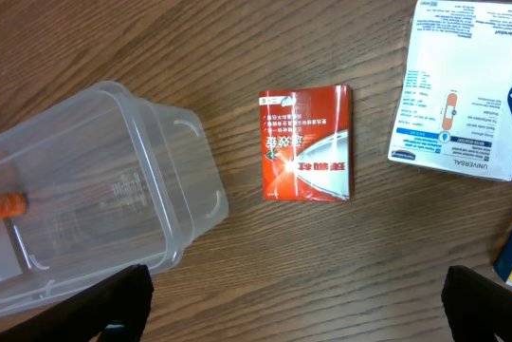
1. Would you say the container at [107, 161] is left or right of the gripper? Answer in a sentence.
With respect to the fingers, the container at [107, 161] is located on the left.
2. What is the remaining forward travel for the fingers to reach the container at [107, 161]? Answer in a sentence.
In the gripper's forward direction, the gap from the tips to the container at [107, 161] measures 23.2 centimeters.
